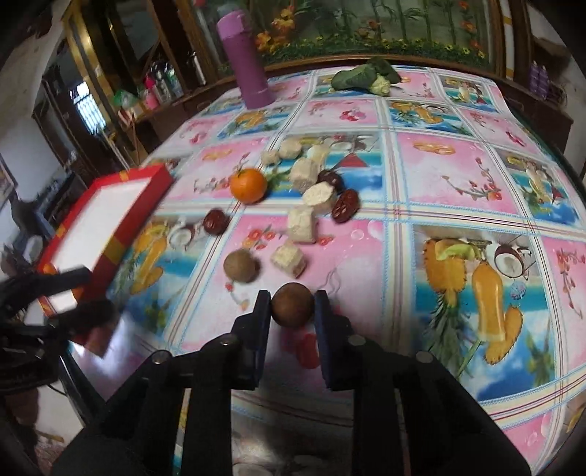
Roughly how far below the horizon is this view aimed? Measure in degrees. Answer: 49
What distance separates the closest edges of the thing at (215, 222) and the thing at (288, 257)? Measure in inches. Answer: 3
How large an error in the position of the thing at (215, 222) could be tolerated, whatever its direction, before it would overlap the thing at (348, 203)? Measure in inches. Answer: 4
